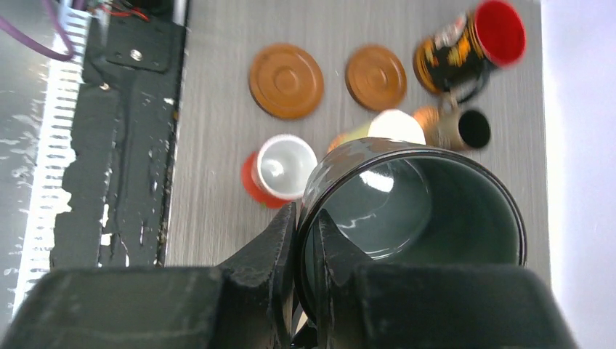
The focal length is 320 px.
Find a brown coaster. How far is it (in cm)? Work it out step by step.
Location: (285, 78)
Endpoints: (286, 43), (286, 118)
Apparent span = 118 - 43 = 75 px
Physical span ~ 10.8 cm
Depth = focal length * physical span / apparent span = 320 * 10.8 / 75 = 46.1 cm
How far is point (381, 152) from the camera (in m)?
0.12
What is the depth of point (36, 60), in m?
0.34
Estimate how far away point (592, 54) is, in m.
0.61
